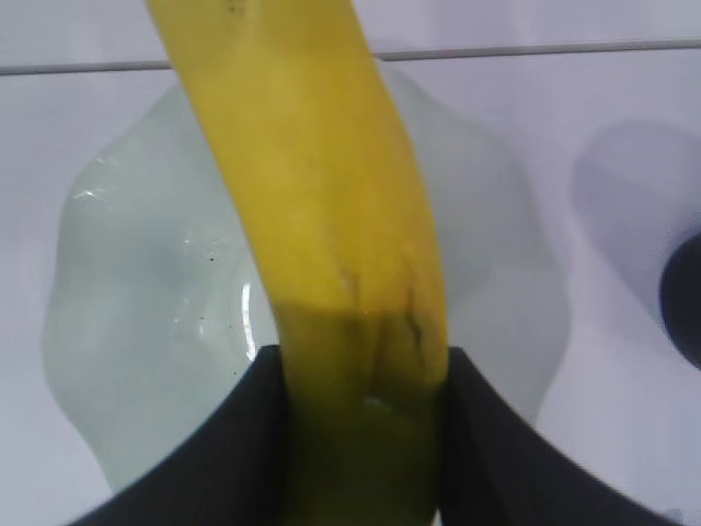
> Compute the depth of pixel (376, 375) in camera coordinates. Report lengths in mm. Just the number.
94
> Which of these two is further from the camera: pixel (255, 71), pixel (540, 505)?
pixel (255, 71)
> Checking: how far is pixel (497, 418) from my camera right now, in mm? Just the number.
88
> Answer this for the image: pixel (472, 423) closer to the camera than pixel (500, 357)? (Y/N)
Y
